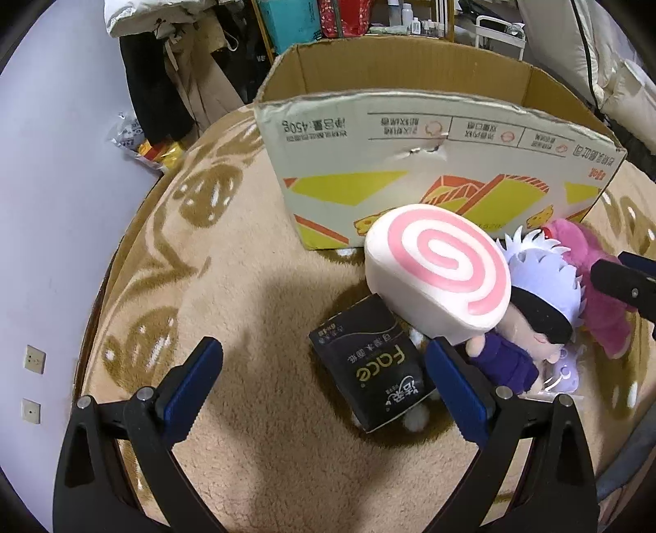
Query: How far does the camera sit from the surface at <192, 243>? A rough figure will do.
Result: ~225 mm
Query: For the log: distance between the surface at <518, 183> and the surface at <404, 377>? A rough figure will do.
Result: ~126 mm
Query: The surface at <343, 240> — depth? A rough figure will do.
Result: ~166 mm
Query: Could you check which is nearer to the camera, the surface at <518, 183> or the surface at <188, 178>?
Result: the surface at <518, 183>
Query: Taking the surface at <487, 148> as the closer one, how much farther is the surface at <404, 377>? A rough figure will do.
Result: ~23 mm
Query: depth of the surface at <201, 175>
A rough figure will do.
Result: ~280 mm
